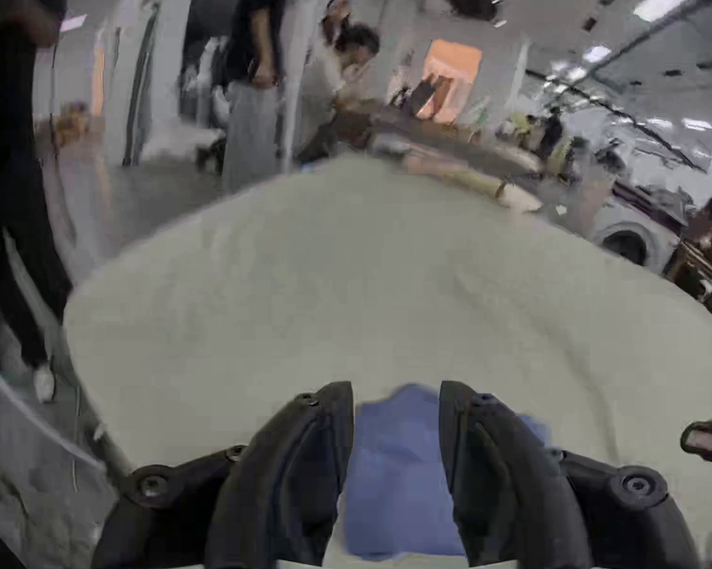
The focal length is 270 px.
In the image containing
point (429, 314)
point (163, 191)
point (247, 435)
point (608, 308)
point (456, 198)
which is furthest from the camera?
point (163, 191)

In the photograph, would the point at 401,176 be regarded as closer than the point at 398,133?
Yes

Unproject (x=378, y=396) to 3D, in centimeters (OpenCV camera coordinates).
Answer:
(2.1, 11.9, 27.2)

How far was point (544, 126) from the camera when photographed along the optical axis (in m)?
3.685

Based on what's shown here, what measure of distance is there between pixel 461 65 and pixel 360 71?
5.045 metres

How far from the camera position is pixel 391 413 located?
25.3 cm

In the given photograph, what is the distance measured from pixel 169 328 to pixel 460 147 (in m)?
1.121

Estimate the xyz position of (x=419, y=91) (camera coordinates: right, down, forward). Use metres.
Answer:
(0.286, -0.961, 1.084)

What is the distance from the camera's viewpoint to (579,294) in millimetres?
463

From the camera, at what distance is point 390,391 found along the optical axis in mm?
277

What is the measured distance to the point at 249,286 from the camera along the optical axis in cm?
36.3

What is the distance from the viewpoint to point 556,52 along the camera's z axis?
3695 millimetres

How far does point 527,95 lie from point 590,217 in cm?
669.4

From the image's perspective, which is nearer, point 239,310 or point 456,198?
point 239,310

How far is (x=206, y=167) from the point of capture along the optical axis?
7.073ft

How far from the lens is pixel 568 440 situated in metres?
0.221

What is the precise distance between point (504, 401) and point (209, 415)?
1.058 ft

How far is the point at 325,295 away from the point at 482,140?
3.596ft

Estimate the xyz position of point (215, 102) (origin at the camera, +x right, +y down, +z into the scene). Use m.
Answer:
(-1.346, -1.604, 1.894)

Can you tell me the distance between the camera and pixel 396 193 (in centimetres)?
71.5

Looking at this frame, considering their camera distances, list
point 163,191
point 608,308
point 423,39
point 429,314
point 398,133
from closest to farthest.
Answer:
point 429,314, point 608,308, point 398,133, point 163,191, point 423,39

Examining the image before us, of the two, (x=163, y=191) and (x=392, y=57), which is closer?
(x=163, y=191)

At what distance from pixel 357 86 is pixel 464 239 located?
3.744 feet
